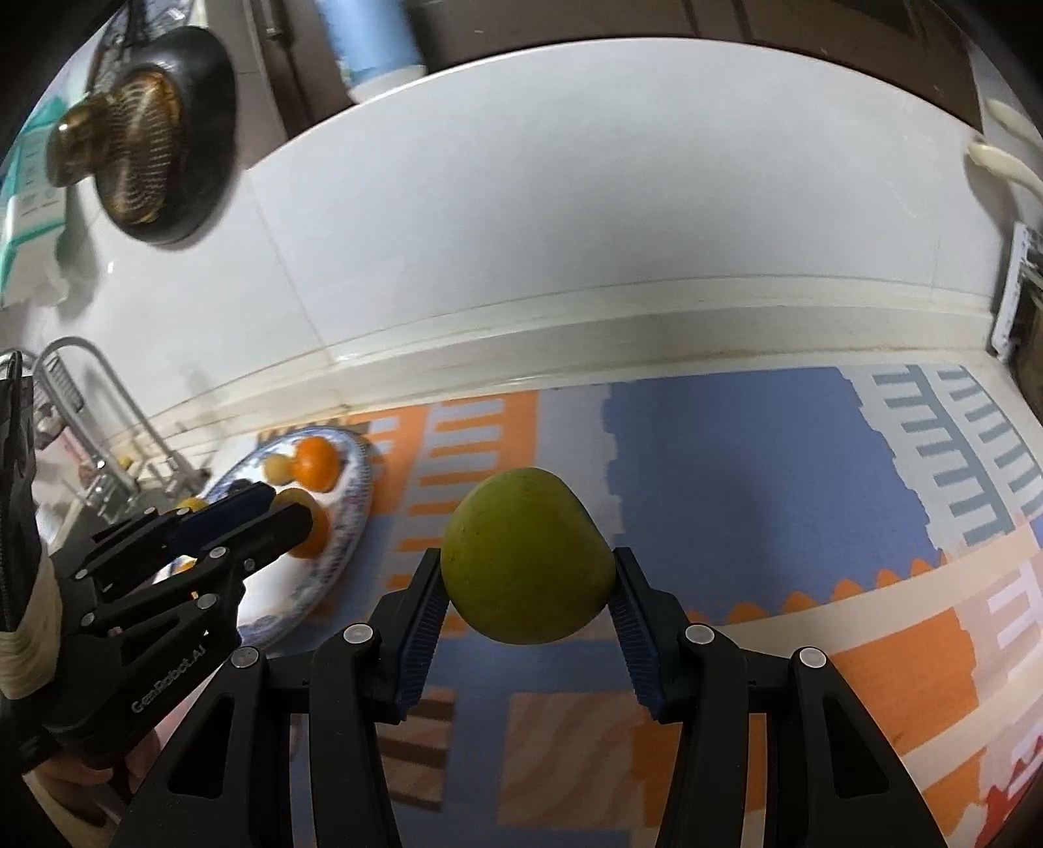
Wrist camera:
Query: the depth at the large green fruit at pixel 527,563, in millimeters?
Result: 93
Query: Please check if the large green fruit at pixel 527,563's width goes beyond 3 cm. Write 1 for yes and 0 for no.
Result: 1
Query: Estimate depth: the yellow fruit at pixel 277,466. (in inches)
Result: 11.1
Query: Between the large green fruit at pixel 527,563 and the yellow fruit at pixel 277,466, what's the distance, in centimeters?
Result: 27.7
